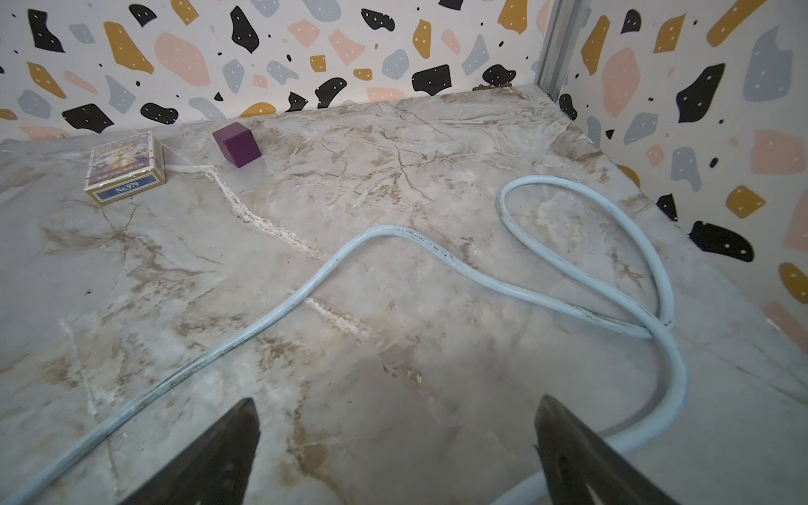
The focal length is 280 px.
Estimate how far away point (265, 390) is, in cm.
16.0
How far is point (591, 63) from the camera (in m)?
0.350
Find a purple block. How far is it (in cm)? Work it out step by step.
Position in the image: (234, 137)
Edges: (222, 151), (253, 136)
Apparent size = sqrt((253 - 222)^2 + (151 - 136)^2) = 34 px
Physical size: about 3.4 cm
Depth = focal length * physical size / apparent size = 280 * 3.4 / 34 = 28.0 cm
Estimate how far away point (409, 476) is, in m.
0.132
